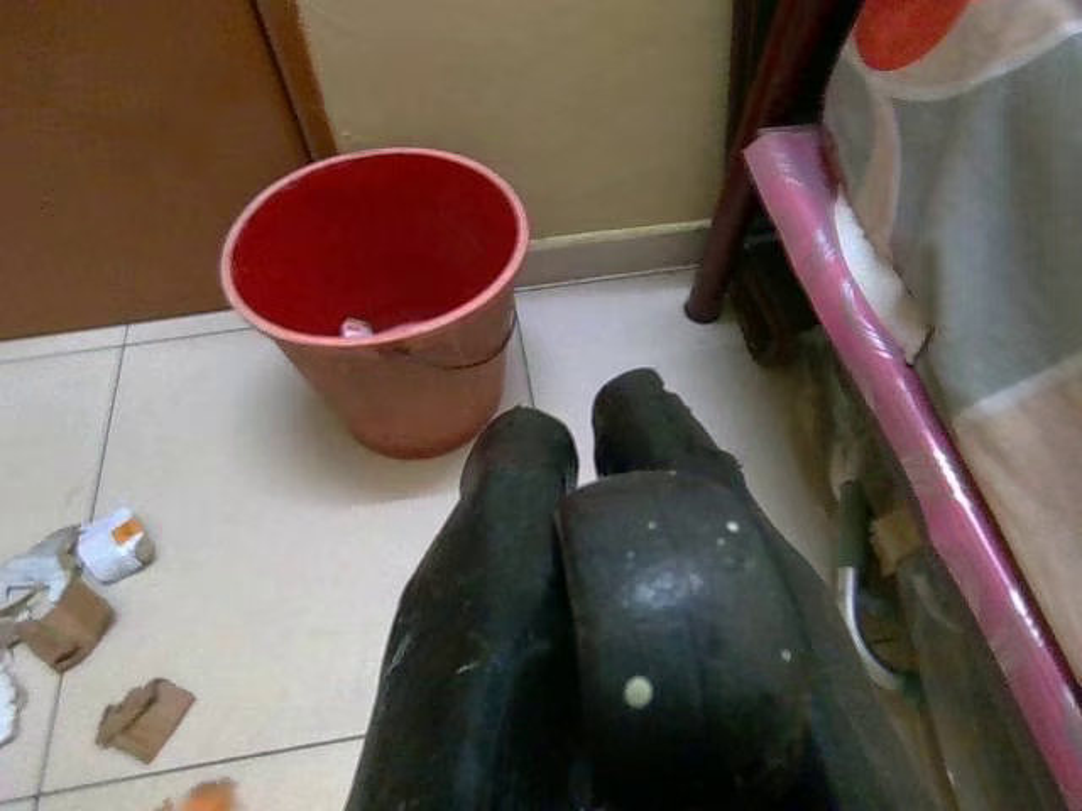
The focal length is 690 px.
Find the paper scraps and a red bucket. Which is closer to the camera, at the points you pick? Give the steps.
Paper scraps: at (68, 625), depth: about 71.8 cm
Red bucket: at (377, 288), depth: about 85.1 cm
Depths: 71.8 < 85.1
Closer to the camera: paper scraps
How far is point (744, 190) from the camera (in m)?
0.723
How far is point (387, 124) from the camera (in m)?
0.747
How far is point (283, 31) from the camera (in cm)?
64.8
